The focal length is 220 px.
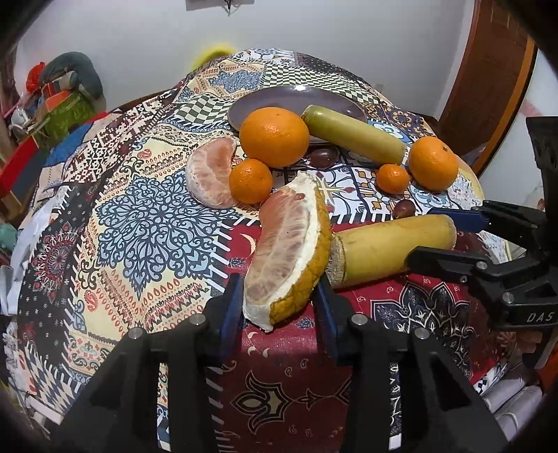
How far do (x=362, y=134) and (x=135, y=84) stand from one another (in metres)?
1.60

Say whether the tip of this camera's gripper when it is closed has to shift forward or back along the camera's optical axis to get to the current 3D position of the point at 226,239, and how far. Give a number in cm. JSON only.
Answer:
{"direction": "forward", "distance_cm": 2.0}

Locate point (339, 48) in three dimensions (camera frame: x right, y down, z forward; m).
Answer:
(0.424, -1.253, 1.095)

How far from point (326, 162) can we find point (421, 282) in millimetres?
144

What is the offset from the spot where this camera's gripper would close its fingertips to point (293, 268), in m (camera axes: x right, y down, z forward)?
(0.007, -0.014, -0.029)

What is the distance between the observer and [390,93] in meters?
1.45

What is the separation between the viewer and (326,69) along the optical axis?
49.9 cm

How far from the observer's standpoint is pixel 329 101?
300 millimetres

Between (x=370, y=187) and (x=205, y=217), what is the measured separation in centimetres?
15.5

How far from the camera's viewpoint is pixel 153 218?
5.96 inches

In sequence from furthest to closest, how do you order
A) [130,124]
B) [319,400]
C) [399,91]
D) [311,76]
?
1. [399,91]
2. [311,76]
3. [130,124]
4. [319,400]

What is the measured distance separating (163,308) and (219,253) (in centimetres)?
5.4

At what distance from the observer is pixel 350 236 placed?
0.394 feet

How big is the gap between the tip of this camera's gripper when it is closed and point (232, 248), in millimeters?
41

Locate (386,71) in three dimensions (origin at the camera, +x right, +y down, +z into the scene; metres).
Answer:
(0.872, -1.257, 1.255)

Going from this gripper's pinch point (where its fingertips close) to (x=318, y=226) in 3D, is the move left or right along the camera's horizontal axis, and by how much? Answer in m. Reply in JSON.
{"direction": "right", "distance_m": 0.021}

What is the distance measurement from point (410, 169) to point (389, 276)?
0.484ft

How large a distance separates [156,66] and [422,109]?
2.37 m

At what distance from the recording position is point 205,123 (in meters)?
0.27

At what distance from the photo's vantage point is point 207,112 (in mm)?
292

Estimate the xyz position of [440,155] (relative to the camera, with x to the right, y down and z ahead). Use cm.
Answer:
(17.3, -7.5, 17.4)

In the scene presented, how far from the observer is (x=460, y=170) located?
26.1 cm

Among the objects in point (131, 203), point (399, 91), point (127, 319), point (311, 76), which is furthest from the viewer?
point (399, 91)

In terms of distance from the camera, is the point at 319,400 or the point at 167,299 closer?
the point at 319,400

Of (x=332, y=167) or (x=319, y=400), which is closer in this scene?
(x=319, y=400)

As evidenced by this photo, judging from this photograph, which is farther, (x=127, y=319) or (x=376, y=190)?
(x=376, y=190)

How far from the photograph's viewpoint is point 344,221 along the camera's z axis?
166 mm
